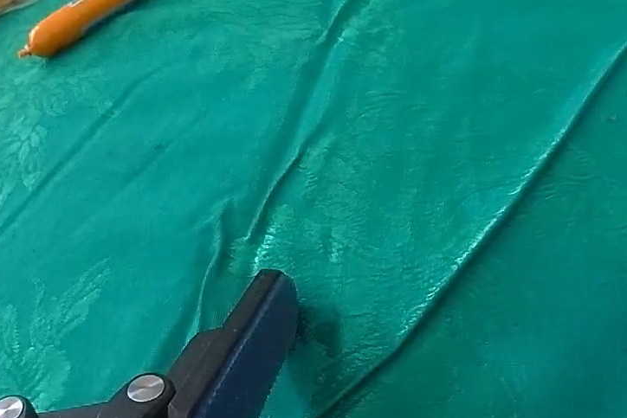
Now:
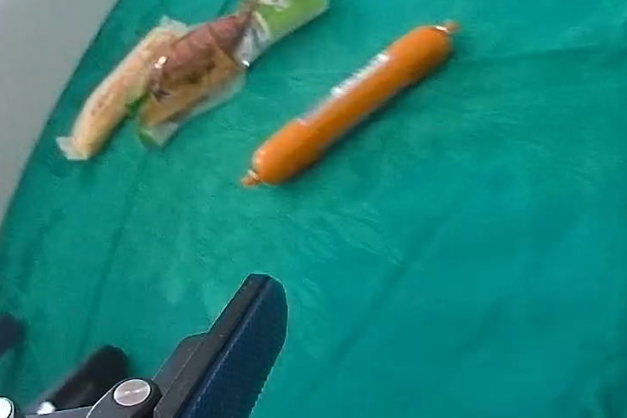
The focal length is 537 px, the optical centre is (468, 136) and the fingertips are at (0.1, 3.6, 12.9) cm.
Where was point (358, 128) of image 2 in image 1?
[112, 16]
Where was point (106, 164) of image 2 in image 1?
out of view
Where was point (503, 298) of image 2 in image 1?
[170, 137]
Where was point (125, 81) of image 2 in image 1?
out of view
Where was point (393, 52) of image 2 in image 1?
out of view
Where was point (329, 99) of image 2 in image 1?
out of view
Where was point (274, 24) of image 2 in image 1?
out of view
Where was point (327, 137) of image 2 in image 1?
[87, 21]
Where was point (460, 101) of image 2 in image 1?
out of view
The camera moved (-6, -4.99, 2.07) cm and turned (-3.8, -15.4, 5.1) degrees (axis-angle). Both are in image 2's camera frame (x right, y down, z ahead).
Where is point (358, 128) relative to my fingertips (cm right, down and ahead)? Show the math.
Same point in image 1: (112, 16)
Lens distortion: too large to triangulate
Depth by eye ≈ 19.9 cm
Right of the camera = (x − centre x) × depth ÷ focal length = (358 − 468) × 19.9 ÷ 537 = -4.1 cm
Down from the camera = (y − centre y) × depth ÷ focal length = (128 − 136) × 19.9 ÷ 537 = -0.3 cm
From the fingertips = (right, down, depth) − fingertips = (-4.1, -0.3, 19.9) − (0.1, 3.6, 12.9) = (-4.2, -3.9, 7.0) cm
If I closed now, would that point be between the fingertips? no
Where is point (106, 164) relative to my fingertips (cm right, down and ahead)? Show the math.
Same point in image 1: out of view, so can't triangulate
Depth by eye ≈ 24.2 cm
Right of the camera ≈ -19.7 cm
Down from the camera ≈ 1.5 cm
From the fingertips = (right, down, depth) − fingertips = (-19.7, 1.5, 24.2) − (0.1, 3.6, 12.9) = (-19.8, -2.1, 11.3) cm
If I closed now, would that point be between the fingertips? no
